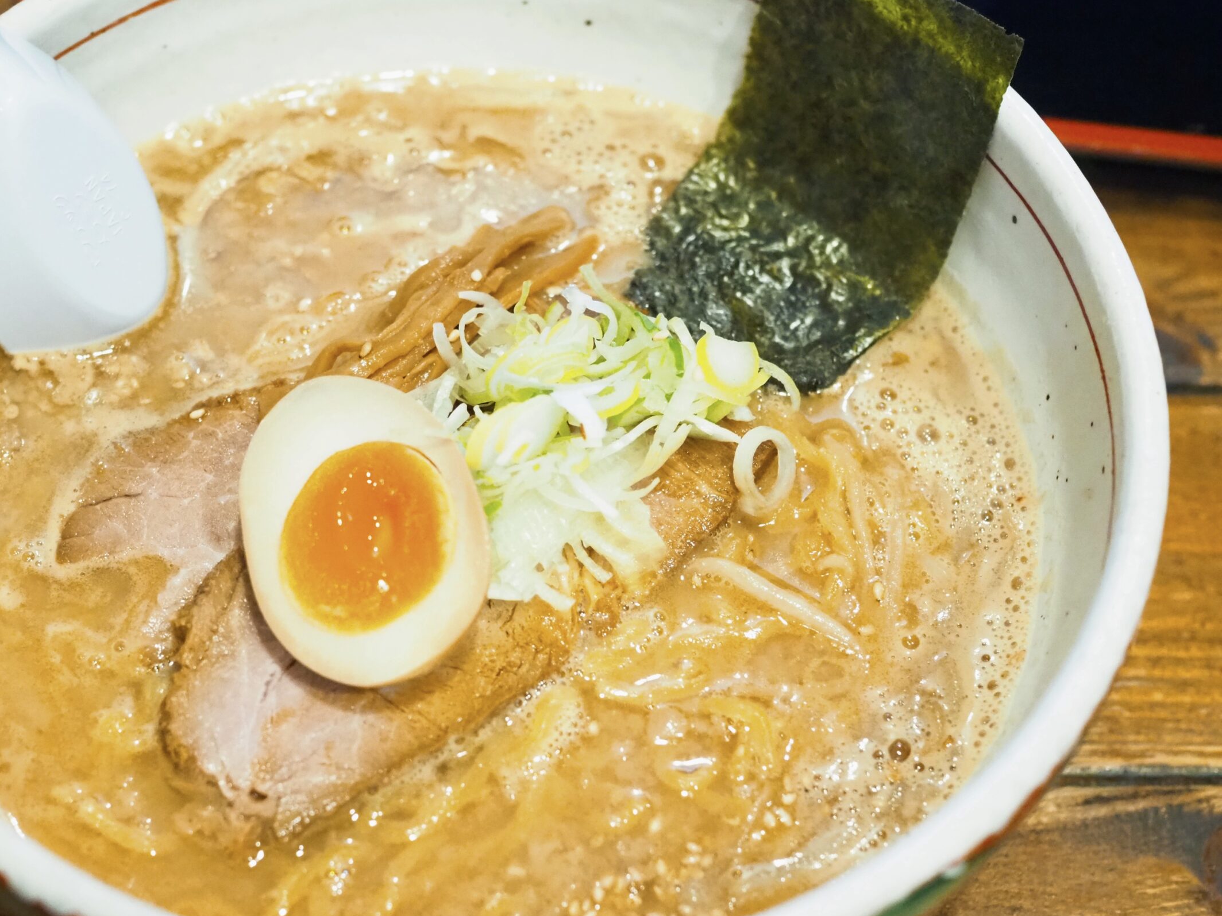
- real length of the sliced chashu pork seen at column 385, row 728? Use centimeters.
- 10.3 centimeters.
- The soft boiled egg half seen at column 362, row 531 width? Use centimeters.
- 4.0 centimeters.
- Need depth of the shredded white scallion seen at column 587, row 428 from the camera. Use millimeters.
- 280 millimeters.
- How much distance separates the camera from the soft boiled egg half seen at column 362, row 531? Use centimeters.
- 26.4 centimeters.
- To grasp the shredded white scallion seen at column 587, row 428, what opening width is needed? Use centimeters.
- 5.9 centimeters.
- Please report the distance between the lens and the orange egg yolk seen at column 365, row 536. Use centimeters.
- 26.4 centimeters.
